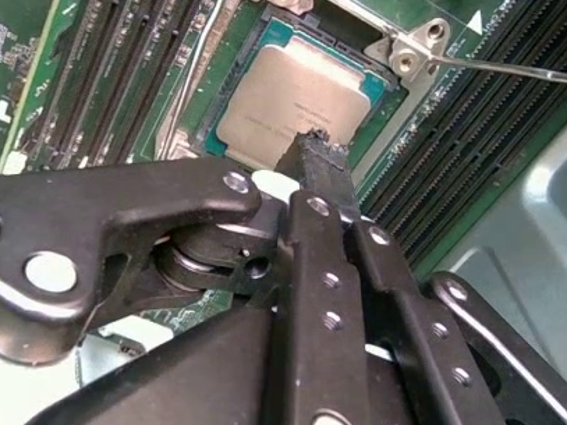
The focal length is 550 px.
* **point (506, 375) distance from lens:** 11 cm
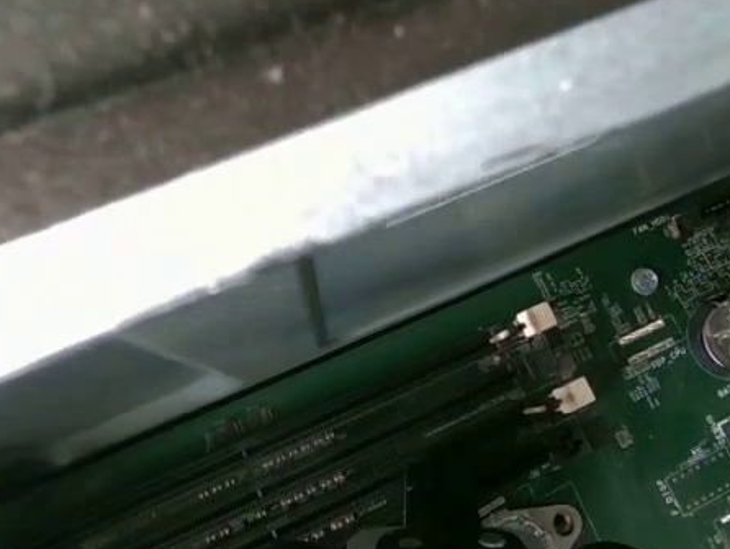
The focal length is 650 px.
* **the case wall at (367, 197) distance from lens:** 3 cm
